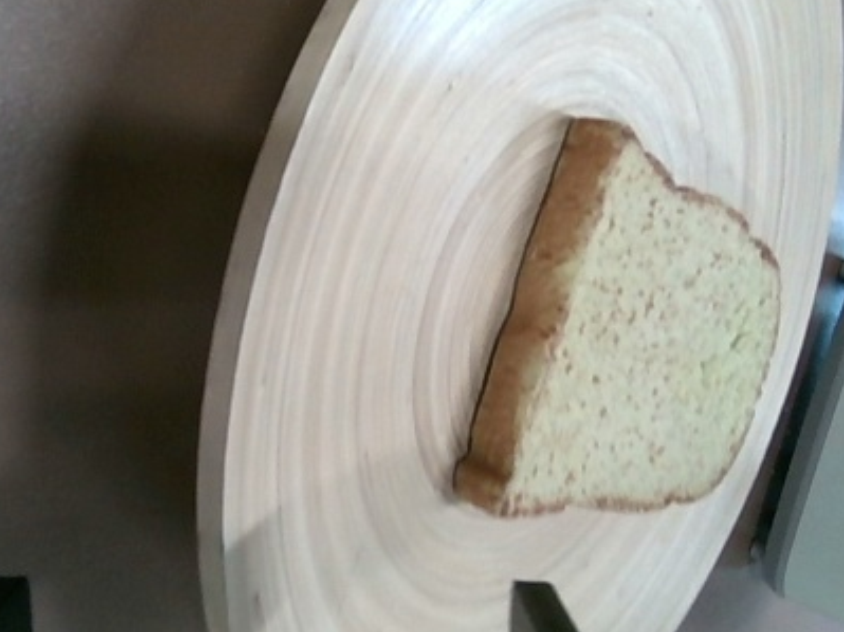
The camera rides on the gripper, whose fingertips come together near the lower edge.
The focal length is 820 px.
Exercise: find the lateral displacement from the fingertips to the plate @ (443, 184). [cm]
Answer:
4.0 centimetres right
Exercise: find the lateral displacement from the fingertips to the toast. [cm]
Answer:
11.0 centimetres right
What distance is the plate from the camera at? [cm]
Answer:
About 20.2 centimetres
From the wrist camera's point of view, how high or low is the plate relative to the gripper's aim? [cm]
Answer:
9.2 centimetres up
Depth estimate for the toast, please. [cm]
Answer:
About 26.2 centimetres
